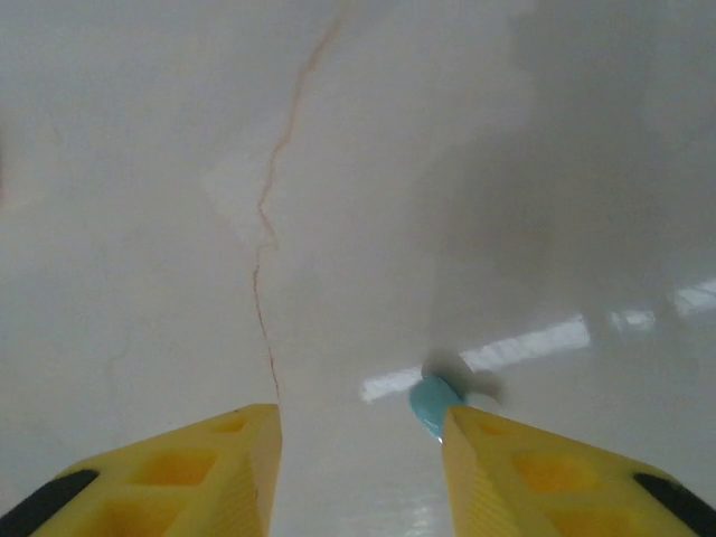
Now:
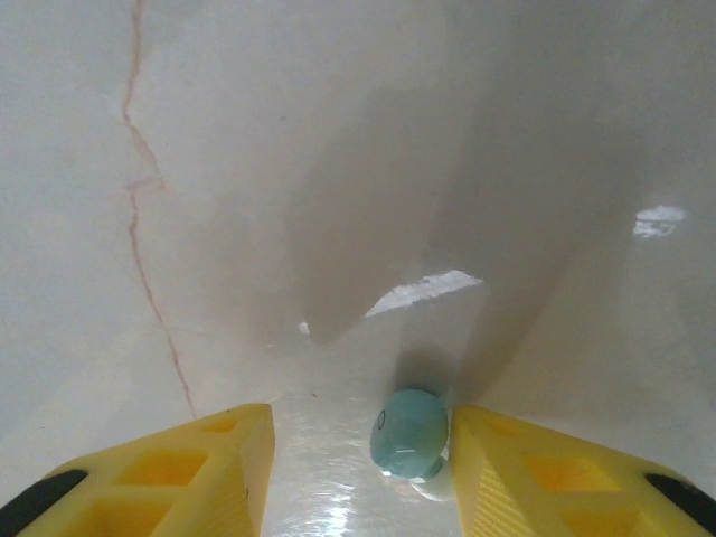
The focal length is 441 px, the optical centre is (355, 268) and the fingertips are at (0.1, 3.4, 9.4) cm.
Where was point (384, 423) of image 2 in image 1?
[415, 398]
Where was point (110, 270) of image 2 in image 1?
[237, 301]
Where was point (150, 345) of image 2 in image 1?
[256, 353]
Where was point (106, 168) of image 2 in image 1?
[245, 237]
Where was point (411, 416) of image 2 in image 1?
[435, 397]
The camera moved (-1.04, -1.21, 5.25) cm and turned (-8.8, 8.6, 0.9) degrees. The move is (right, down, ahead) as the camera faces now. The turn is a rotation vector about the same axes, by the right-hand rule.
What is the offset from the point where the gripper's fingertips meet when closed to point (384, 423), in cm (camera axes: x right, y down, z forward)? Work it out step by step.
In image 1: (415, 398)
Lens distortion: small
Without the rotation = (415, 398) rotated by (8.8, -8.6, -0.9) degrees = (349, 326)
Disparity in y = 326 − 423 = -97 px
Pixels from centre = 326 − 268 = 58 px
Depth = (focal length × move down − pixels from centre × move ahead) / disparity = (441 × (-1.21) − 58 × 5.25) / (-97) = (-533.61 − 304.5) / (-97) = -838.11 / (-97) = 8.6 cm
Right of the camera = (x − centre x) × depth / focal length = (384 − 355) × 8.6 / 441 = 0.6 cm
Down from the camera = (y − centre y) × depth / focal length = (423 − 268) × 8.6 / 441 = 3.0 cm
Offset = (right, down, depth) − fingertips = (0.6, 3.0, 8.6) − (0.1, 3.4, 9.4) = (0.5, -0.4, -0.8) cm
Would the fingertips close on that exact spot? yes
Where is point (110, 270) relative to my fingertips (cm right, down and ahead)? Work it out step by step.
In image 1: (237, 301)
Lens distortion: small
Without the rotation = (237, 301) rotated by (8.8, -8.6, -0.9) degrees = (162, 235)
Disparity in x = 162 − 110 = 52 px
Pixels from centre = 162 − 355 = -193 px
Depth = (focal length × move right − pixels from centre × move ahead) / disparity = (441 × (-1.04) − (-193) × 5.25) / 52 = (-458.64 − (-1013.25)) / 52 = 554.61 / 52 = 10.7 cm
Right of the camera = (x − centre x) × depth / focal length = (110 − 355) × 10.7 / 441 = -5.9 cm
Down from the camera = (y − centre y) × depth / focal length = (270 − 268) × 10.7 / 441 = 0.0 cm
Offset = (right, down, depth) − fingertips = (-5.9, 0.0, 10.7) − (0.1, 3.4, 9.4) = (-6.0, -3.4, 1.3) cm
Would the fingertips close on that exact spot? no
